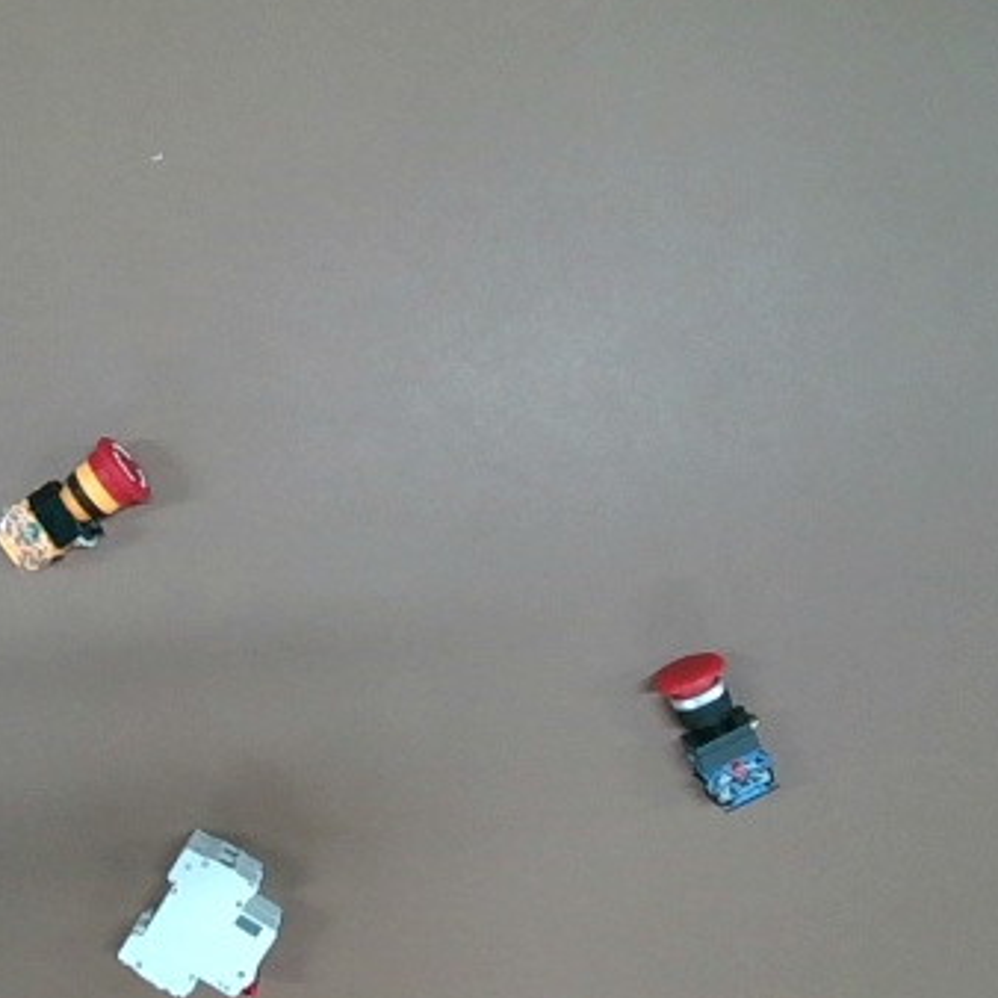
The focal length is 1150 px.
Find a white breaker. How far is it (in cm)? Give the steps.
Pixel: (214, 928)
Endpoints: (171, 992), (255, 857)
Size in pixels = √((255 − 171)² + (992 − 857)²) = 159 px
True size ≈ 8.4 cm
Distance from the camera = focal length × true size / size in pixels = 1150 × 8.4 / 159 = 60.8 cm
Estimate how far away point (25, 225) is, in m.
0.589
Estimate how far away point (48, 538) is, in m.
0.582
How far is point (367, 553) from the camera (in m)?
0.610
